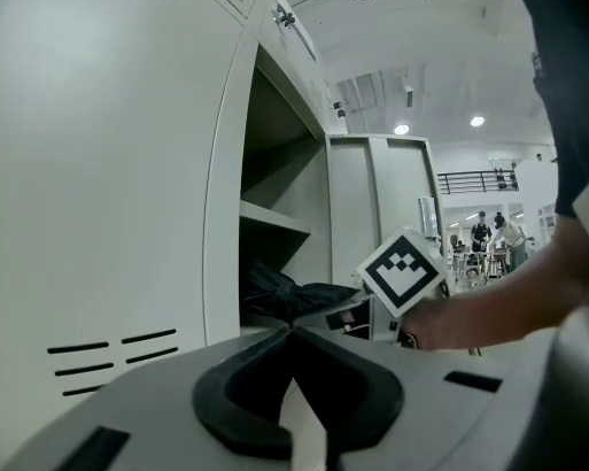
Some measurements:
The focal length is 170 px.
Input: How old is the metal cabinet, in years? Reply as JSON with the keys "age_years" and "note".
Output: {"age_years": null, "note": "The cabinet's age can't be told from the photo."}
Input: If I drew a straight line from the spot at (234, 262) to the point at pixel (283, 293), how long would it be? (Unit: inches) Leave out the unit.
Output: 5.8
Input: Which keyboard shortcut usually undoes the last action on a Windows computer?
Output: Ctrl + Z
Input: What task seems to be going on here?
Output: Someone seems to be using a gripper to put something into or take something out of an open metal locker.
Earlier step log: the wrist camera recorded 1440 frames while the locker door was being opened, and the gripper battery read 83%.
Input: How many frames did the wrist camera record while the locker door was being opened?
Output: The wrist camera recorded 1440 frames.
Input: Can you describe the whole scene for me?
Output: A gripper with dark jaws is in front of a pale metal cabinet whose door is open, with a black bundle inside near the bottom. A person's arm reaches in from the right, close to a black and white square marker. In the background there is a bright, white-walled room with people standing in it.
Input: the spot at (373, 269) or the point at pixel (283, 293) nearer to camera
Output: spot at (373, 269)
